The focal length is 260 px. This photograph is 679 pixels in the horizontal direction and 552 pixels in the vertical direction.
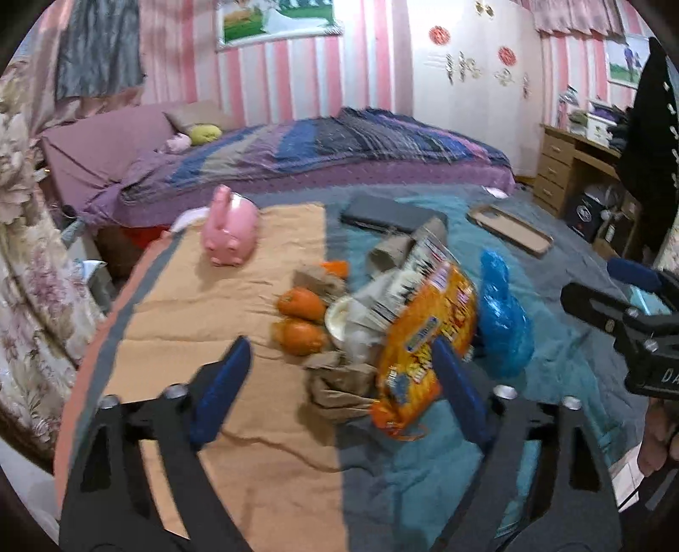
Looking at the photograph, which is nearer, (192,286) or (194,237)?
(192,286)

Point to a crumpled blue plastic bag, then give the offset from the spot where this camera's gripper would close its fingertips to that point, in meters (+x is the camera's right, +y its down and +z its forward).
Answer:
(503,314), offset (0.120, -0.002, 0.033)

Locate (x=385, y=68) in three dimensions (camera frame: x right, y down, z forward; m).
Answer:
(0.482, -2.106, 2.118)

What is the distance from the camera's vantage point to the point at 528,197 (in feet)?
6.221

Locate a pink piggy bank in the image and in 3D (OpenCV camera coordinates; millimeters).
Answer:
(231, 238), at (-128, -38, 293)

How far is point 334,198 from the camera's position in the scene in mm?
443

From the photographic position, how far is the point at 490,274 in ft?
0.618

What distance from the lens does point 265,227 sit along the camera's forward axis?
15.01 inches

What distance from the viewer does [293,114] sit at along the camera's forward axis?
2.389m

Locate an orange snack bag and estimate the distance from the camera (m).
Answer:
[425,340], 0.158 m

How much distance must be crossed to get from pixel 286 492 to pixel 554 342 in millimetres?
261

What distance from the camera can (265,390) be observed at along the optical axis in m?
0.180

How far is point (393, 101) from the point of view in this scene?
2343 millimetres

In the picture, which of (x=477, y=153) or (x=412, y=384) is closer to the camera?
(x=412, y=384)

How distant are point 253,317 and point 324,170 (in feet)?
2.410

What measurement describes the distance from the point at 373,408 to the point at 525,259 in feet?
0.974

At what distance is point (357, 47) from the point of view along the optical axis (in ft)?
6.440

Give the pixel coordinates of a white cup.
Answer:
(340, 319)

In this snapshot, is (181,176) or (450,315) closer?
(450,315)

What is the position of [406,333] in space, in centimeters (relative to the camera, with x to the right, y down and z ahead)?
(4.2, 4.0, 15.9)

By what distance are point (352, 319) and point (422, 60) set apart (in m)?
2.407
